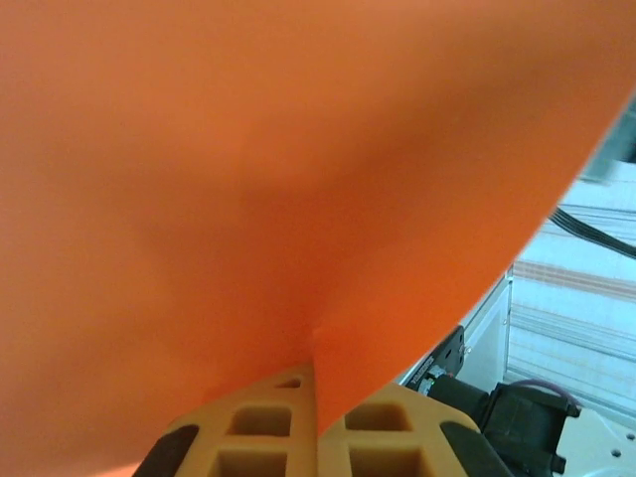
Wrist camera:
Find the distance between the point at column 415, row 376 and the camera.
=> 16.4 in
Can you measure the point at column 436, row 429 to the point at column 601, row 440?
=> 13.8 in
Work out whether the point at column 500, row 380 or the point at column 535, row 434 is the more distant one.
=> the point at column 500, row 380
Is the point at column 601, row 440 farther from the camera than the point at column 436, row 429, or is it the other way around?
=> the point at column 601, row 440
